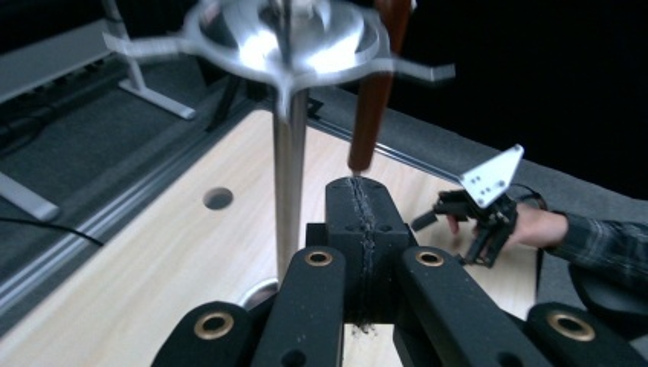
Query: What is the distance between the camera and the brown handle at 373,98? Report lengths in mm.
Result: Maybe 139 millimeters.
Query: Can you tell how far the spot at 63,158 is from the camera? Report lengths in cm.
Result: Around 146.3 centimeters.
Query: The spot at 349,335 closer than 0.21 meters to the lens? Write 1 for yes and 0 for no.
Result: 0
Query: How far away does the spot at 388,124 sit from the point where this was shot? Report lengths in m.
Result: It's about 1.769 meters away.
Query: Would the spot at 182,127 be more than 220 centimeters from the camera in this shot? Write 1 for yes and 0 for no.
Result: 0
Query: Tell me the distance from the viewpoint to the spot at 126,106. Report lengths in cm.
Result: That's 172.7 centimeters.
